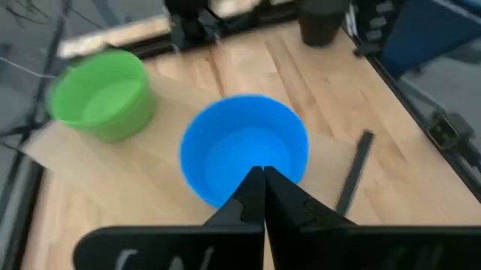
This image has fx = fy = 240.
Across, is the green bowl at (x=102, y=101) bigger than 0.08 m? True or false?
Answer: true
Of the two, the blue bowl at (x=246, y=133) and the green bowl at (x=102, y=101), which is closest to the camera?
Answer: The blue bowl is closer to the camera.
